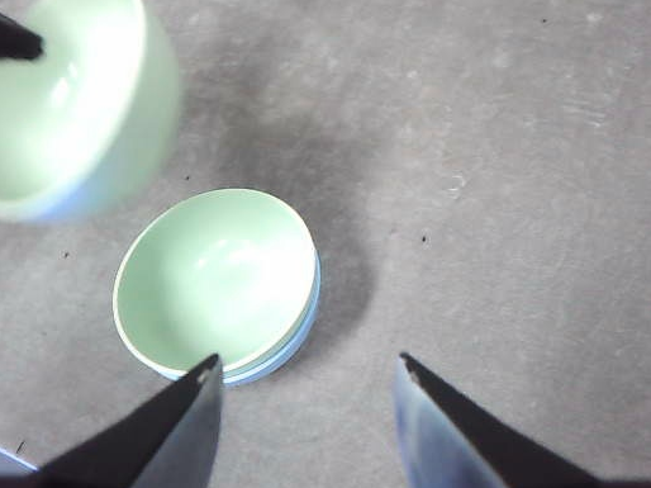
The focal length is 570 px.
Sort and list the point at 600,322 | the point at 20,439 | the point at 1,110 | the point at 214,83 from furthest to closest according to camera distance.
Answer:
1. the point at 214,83
2. the point at 20,439
3. the point at 600,322
4. the point at 1,110

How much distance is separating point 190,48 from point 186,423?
0.552 m

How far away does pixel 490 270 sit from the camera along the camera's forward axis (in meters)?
0.406

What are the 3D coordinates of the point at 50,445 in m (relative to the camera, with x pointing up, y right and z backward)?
(-0.144, -0.197, -0.402)

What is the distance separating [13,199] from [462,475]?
0.302 metres

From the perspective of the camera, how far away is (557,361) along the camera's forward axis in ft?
1.203

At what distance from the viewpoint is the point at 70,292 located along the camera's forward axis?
46.5 centimetres

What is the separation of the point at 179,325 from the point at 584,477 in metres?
0.344

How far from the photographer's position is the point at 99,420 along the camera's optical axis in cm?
40.5

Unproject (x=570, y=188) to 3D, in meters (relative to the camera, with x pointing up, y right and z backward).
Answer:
(0.041, 0.179, -0.424)

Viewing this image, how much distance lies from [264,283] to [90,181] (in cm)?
15.7

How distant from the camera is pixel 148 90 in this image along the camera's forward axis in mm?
288

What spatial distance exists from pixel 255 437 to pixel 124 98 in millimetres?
230

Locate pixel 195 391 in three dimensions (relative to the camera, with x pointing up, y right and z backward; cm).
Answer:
(-2.7, -2.4, -10.6)

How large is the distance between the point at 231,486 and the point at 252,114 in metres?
0.318

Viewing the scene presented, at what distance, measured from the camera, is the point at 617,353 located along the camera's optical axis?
363 millimetres

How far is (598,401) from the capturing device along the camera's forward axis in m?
0.351

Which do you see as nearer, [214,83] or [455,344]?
[455,344]

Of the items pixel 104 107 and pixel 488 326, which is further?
pixel 488 326

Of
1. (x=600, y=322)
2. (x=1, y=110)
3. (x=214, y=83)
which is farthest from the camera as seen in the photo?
(x=214, y=83)

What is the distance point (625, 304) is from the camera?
37.7cm

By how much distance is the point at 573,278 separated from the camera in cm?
39.2

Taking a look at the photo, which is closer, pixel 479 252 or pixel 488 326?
pixel 488 326
